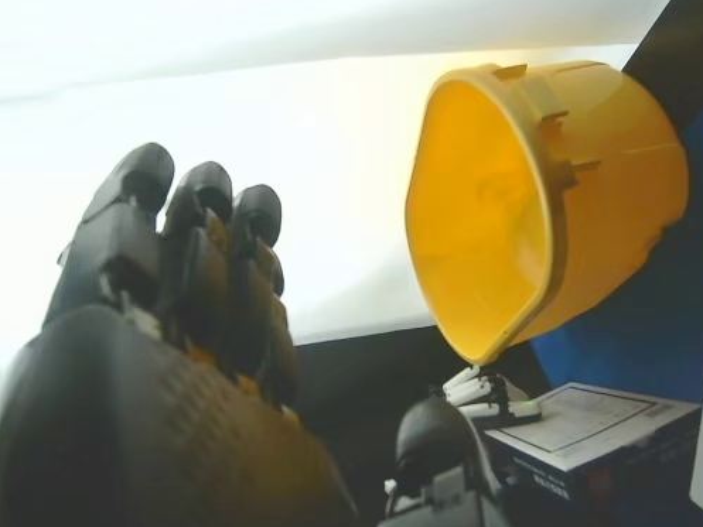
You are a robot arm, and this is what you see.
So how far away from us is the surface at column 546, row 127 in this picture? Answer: 27.4 cm
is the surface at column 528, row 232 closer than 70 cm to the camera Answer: yes
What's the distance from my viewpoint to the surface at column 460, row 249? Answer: 50.4 cm
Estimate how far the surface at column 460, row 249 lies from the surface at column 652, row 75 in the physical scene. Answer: 22.7 cm
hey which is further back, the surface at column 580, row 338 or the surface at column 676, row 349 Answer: the surface at column 580, row 338
